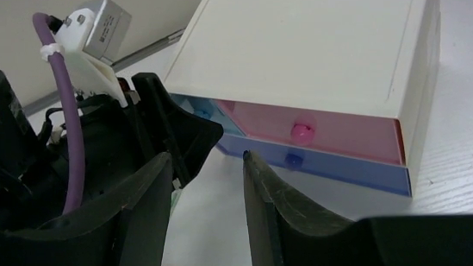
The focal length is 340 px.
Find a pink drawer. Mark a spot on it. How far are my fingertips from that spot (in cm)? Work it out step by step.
Where the fingertips would meet: at (207, 158), depth ~ 14.9 cm
Pink drawer: at (349, 135), depth ~ 26.0 cm
Ahead = object depth - fingertip depth = 26.0 - 14.9 = 11.1 cm
Right of the fingertips ~ 10.5 cm
Down from the fingertips ~ -0.3 cm
Straight-line distance = sqrt(ahead**2 + right**2 + down**2) = sqrt(11.1**2 + 10.5**2 + (-0.3)**2) = 15.3 cm
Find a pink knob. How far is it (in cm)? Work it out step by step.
Location: (302, 135)
Edges: (291, 132), (312, 138)
Size in pixels = sqrt((312 - 291)**2 + (138 - 132)**2) = 22 px
Physical size ~ 1.8 cm
Distance = focal length * physical size / size in pixels = 340 * 1.8 / 22 = 27.8 cm
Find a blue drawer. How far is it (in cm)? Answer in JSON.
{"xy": [383, 176], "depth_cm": 30.6}
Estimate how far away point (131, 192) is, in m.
0.096
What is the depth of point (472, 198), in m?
0.308
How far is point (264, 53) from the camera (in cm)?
30.2
